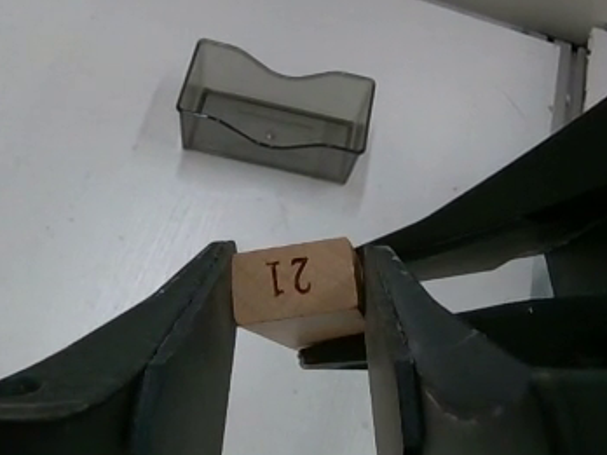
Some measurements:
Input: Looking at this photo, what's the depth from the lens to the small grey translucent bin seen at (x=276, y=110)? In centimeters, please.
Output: Estimated at 64.2 cm.
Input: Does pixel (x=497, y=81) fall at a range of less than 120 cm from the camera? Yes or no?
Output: Yes.
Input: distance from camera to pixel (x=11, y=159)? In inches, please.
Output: About 23.0 in from the camera.
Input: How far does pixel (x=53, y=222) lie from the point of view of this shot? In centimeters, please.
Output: Roughly 56.6 cm.
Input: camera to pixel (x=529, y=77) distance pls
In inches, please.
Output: I'd say 27.9 in.
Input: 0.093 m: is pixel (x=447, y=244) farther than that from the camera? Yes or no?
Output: Yes.
